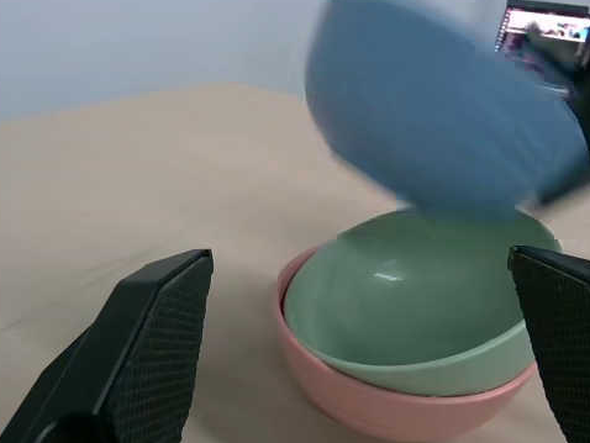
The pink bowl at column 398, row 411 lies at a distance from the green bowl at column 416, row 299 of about 86 mm.
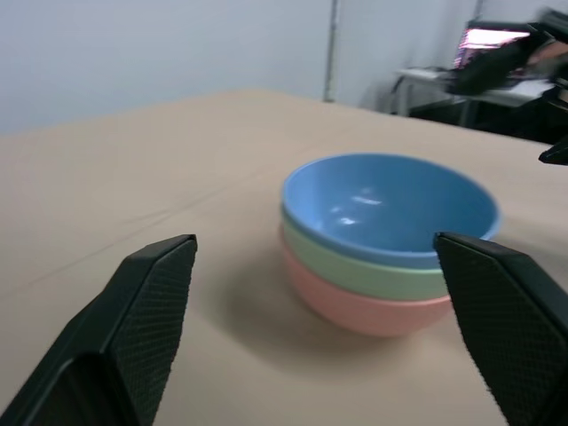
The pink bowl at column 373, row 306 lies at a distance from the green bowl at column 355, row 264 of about 29 mm.
